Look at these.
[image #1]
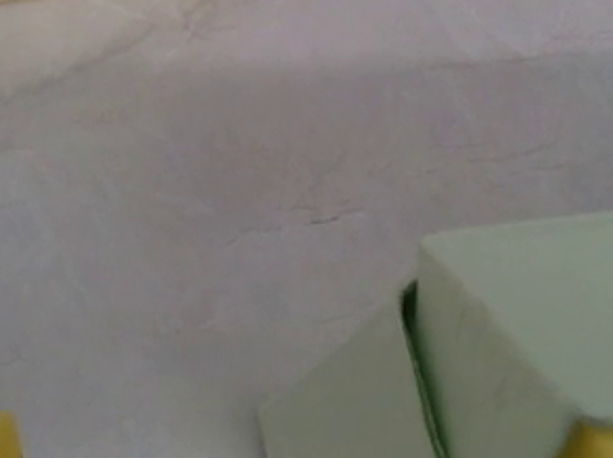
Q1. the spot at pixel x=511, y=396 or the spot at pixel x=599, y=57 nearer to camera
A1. The spot at pixel x=511, y=396 is nearer.

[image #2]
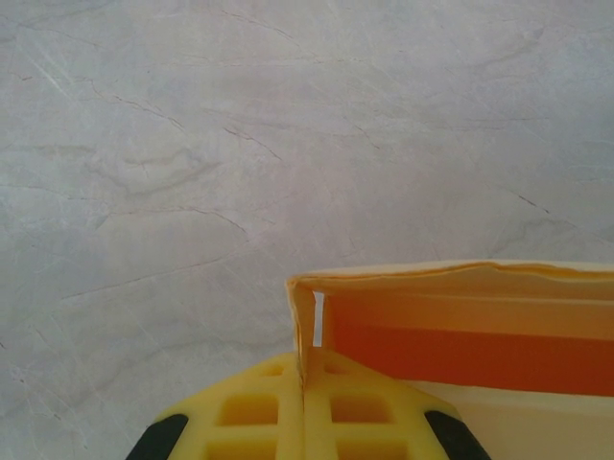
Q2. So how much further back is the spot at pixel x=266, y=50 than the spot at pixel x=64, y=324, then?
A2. My estimate is 7 cm.

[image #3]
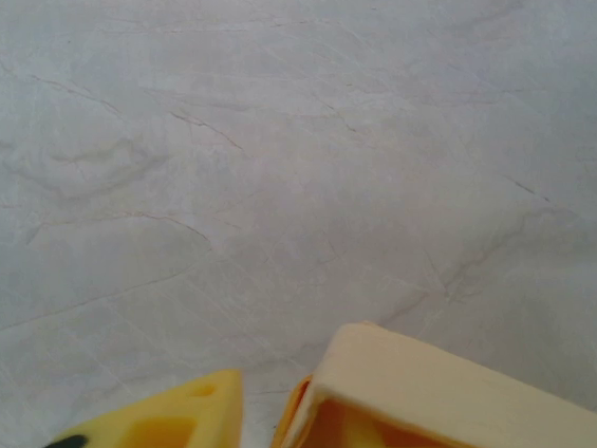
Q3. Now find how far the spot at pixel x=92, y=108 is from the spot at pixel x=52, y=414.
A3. ~17 cm

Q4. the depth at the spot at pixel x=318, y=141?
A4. About 23 cm.

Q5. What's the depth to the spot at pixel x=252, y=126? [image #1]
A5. It's roughly 24 cm from the lens.

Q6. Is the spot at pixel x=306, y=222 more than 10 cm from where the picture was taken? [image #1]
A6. Yes.

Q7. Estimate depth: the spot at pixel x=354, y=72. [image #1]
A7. Around 25 cm.

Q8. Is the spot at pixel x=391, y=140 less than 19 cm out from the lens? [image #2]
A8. No.

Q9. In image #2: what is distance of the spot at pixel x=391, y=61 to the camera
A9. The camera is 27 cm from the spot at pixel x=391, y=61.

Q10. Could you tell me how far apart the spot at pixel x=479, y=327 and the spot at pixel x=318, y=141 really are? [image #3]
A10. 12 cm

